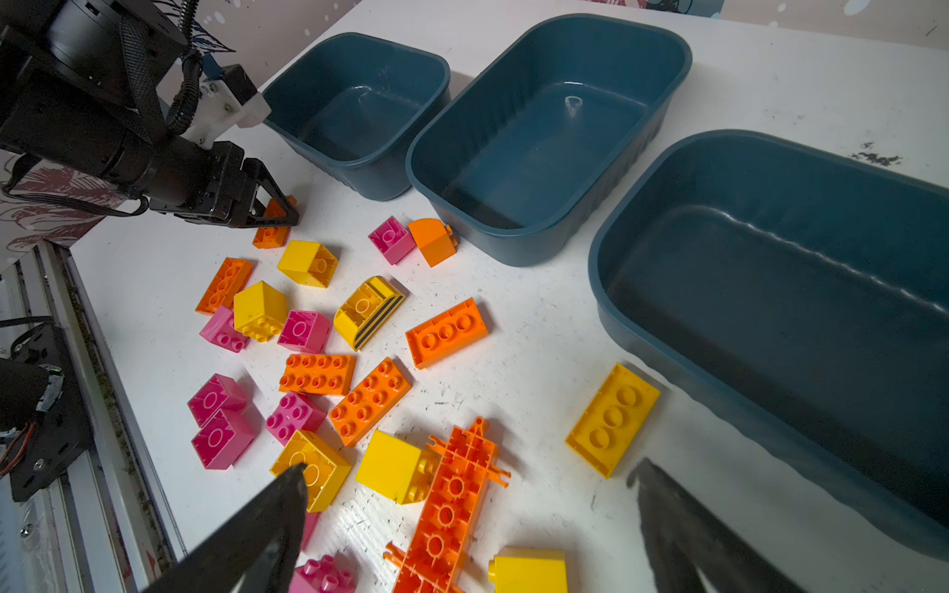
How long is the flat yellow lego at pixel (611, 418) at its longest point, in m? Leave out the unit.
0.063
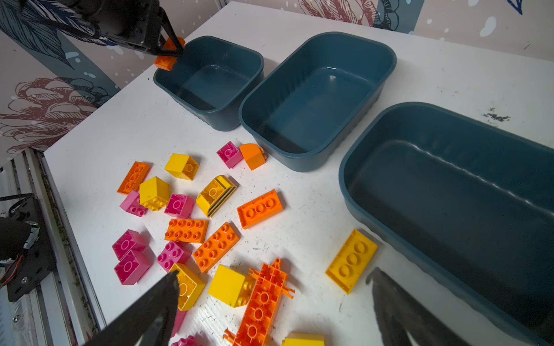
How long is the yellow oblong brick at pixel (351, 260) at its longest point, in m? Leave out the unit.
0.063
